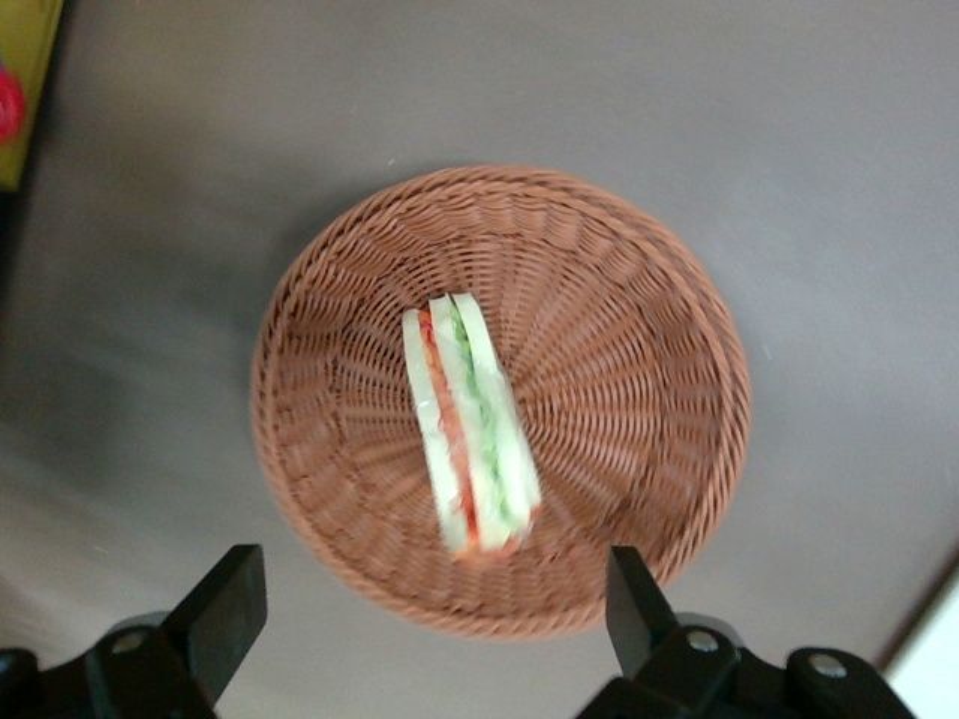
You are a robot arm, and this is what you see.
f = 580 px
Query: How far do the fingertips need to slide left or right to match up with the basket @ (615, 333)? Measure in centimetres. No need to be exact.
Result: right 10
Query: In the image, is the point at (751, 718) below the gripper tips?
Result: yes
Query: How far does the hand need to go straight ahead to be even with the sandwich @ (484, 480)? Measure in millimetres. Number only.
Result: 125
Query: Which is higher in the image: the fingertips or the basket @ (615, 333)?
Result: the basket @ (615, 333)
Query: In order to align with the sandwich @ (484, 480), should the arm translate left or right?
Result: right
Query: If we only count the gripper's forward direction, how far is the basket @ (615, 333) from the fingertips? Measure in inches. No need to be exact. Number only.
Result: 8
